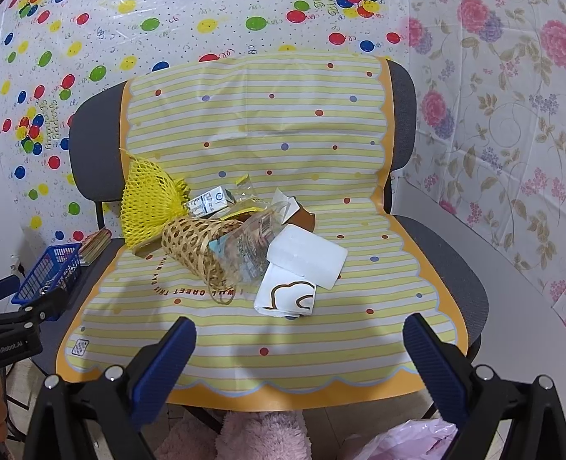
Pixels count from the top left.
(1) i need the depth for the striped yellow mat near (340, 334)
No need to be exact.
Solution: Approximately 0.27 m.
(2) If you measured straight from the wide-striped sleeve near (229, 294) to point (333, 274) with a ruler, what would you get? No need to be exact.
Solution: I can't find the wide-striped sleeve in this picture.
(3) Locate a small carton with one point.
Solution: (209, 203)
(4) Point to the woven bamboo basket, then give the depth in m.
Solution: (192, 245), 0.31 m
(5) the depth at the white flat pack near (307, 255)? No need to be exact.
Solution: Close to 0.34 m.
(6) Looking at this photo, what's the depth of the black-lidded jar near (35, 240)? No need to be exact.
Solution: I can't find the black-lidded jar in this picture.
